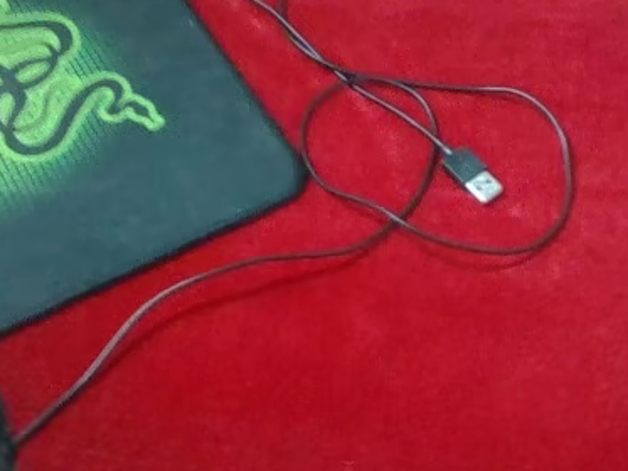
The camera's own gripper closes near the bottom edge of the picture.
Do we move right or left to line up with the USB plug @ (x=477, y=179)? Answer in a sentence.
Compared with the jaws, the USB plug @ (x=477, y=179) is off to the right.
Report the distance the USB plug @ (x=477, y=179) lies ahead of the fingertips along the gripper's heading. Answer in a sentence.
Depth-wise, along the approach, the USB plug @ (x=477, y=179) lies in front of the fingers by 33.9 centimetres.
